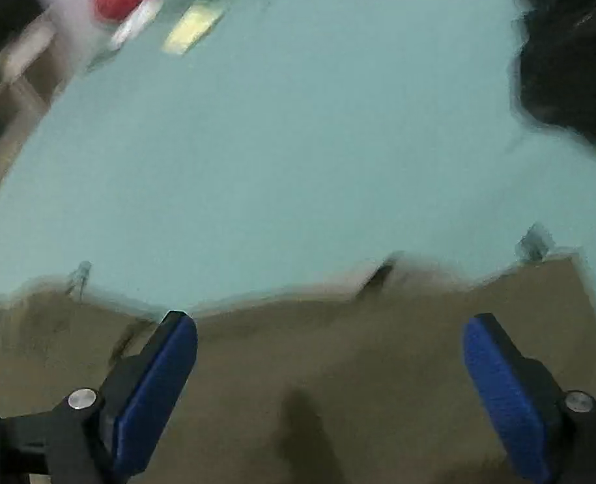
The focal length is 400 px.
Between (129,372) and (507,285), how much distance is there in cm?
19.1

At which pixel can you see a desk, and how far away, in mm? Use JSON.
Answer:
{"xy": [35, 42], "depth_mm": 1352}

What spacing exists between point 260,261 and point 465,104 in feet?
0.748

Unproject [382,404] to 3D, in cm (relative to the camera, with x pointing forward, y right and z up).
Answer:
(18.2, 4.0, -8.0)

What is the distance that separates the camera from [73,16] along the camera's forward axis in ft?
5.049

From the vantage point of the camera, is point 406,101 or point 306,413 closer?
point 306,413

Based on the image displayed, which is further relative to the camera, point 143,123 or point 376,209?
point 143,123

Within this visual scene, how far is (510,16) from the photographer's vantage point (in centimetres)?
37.0

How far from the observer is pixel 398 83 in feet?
1.239

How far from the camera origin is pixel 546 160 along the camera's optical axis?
254 mm

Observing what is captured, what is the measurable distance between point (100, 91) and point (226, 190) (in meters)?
0.664

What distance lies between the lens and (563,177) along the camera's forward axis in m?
0.240

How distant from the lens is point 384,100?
1.222 ft

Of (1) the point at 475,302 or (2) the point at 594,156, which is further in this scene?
(2) the point at 594,156

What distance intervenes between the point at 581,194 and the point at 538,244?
0.053 m

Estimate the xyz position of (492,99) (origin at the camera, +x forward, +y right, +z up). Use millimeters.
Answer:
(314, 174, 127)

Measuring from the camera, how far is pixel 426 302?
21.2 cm

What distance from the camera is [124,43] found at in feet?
3.390
